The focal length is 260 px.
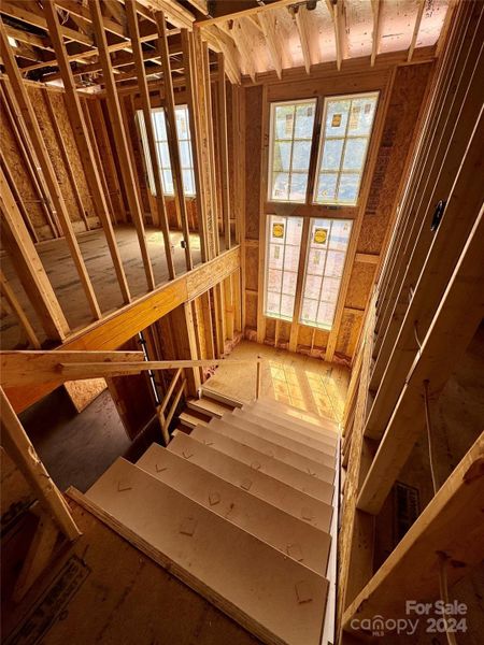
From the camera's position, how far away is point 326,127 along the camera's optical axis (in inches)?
151

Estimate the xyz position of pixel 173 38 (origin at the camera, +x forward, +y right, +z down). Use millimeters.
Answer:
(3732, -964, -4016)

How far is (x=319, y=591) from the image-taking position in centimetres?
129

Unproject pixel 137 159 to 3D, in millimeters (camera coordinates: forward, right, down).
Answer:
(5398, -2141, -3327)

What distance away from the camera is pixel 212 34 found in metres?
3.13

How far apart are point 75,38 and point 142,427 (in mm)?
5471

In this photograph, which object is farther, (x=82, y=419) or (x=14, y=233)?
(x=82, y=419)

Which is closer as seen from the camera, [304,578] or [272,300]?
[304,578]

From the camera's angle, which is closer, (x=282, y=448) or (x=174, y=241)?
(x=282, y=448)

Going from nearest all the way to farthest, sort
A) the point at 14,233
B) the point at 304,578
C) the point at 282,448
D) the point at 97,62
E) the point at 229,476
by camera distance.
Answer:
the point at 304,578, the point at 14,233, the point at 229,476, the point at 282,448, the point at 97,62

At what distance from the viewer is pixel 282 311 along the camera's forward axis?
5.47 meters

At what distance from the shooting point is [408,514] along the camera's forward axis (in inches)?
50.0

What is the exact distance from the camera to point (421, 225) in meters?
1.62

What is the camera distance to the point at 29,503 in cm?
120

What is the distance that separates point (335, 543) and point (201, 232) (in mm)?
3588

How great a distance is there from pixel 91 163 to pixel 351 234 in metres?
3.70

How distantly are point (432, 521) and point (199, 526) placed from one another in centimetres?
135

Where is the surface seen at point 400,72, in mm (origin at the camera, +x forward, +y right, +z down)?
(3297, 1978, -3118)

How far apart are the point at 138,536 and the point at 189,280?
2801 mm

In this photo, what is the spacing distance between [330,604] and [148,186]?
5924 mm

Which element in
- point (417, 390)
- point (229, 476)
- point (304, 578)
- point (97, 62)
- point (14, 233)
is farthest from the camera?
point (97, 62)

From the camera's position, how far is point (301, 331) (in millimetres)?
5461

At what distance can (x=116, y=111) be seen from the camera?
7.42 feet
